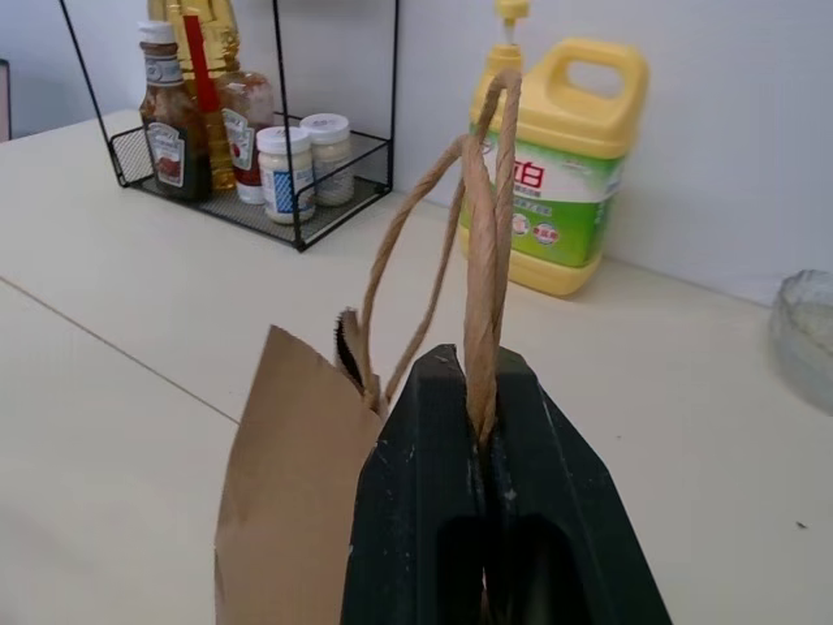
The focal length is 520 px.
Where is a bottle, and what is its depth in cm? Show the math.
Pixel: (172, 120)
Endpoints: (142, 118), (196, 105)
Size in pixels = √((196 − 142)² + (118 − 105)²) = 56 px
Actual size ≈ 6.5 cm
Distance = focal length × actual size / size in pixels = 520 × 6.5 / 56 = 60.4 cm
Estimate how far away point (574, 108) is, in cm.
41.5
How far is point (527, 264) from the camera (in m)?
0.496
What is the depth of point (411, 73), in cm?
58.3
